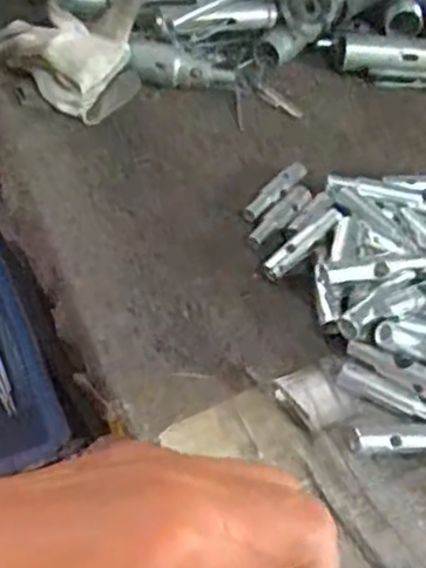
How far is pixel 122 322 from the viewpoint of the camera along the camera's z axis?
365 mm

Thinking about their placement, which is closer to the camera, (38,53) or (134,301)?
(134,301)

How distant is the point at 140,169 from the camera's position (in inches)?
16.97

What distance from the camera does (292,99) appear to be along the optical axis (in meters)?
0.49

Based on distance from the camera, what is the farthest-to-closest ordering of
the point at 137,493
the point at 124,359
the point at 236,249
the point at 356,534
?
the point at 236,249, the point at 124,359, the point at 356,534, the point at 137,493

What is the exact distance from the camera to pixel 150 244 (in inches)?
15.74

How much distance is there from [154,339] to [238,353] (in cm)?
4.1

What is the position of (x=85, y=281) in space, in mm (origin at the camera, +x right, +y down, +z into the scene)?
(-65, -1, 374)

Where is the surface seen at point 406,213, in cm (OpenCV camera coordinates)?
(10.5, -3.9, 42.0)

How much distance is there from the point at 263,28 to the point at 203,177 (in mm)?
133

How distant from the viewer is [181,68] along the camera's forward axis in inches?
18.45

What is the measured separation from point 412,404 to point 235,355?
8.2 centimetres

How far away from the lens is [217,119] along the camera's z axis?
45.9 cm

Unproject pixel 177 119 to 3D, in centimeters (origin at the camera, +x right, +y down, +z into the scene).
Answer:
(-2.2, -10.2, 45.8)

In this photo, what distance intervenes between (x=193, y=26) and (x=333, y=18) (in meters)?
0.09

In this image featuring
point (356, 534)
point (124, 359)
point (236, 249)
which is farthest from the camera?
point (236, 249)

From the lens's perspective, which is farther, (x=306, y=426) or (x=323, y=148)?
(x=323, y=148)

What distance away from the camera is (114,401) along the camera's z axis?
0.33 meters

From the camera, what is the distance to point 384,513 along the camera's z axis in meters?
0.32

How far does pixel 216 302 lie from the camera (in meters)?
0.38

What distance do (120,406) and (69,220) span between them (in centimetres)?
11.8

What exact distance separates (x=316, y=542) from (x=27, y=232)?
233 mm

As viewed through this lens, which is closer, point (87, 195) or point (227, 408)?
point (227, 408)
